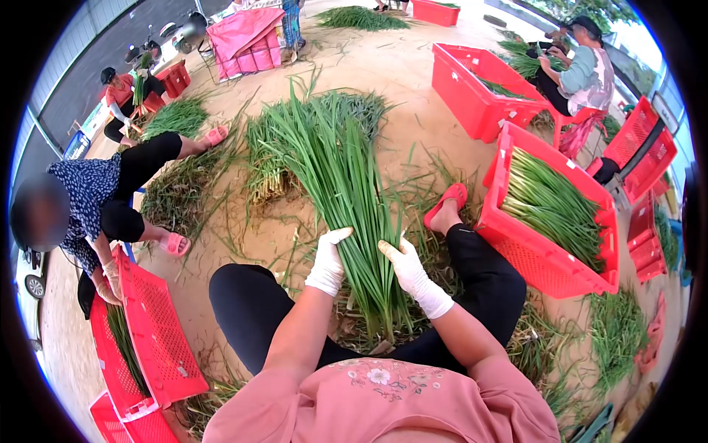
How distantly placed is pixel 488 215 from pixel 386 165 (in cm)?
51.3

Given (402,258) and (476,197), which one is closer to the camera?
(402,258)

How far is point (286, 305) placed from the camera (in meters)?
0.386

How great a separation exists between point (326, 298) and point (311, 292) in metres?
0.030

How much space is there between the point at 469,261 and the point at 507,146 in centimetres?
38.4

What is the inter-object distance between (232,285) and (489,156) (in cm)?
115.3

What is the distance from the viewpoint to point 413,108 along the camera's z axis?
107.7 centimetres

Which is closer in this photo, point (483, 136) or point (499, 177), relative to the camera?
point (499, 177)

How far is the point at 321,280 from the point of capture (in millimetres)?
406

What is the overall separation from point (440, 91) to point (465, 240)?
3.213 ft

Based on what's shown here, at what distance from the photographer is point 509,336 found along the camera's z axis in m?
0.366

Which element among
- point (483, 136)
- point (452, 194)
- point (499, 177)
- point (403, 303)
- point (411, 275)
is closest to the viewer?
point (411, 275)

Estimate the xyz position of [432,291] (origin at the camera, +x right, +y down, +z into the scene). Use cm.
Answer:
(13.8, 12.6, 37.0)

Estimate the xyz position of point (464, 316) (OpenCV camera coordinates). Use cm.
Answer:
(19.5, 17.2, 34.3)

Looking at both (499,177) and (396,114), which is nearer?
(499,177)

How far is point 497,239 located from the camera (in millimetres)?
580

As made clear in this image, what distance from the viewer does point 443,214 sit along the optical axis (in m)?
0.733

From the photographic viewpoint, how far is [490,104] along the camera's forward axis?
738mm

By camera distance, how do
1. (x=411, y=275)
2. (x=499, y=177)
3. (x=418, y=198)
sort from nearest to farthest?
(x=411, y=275)
(x=499, y=177)
(x=418, y=198)

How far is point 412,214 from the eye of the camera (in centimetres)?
81.7

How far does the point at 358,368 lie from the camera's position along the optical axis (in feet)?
0.858

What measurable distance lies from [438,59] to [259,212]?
1.207 metres

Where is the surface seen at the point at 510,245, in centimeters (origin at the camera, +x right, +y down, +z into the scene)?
(46.8, 7.7, 56.4)
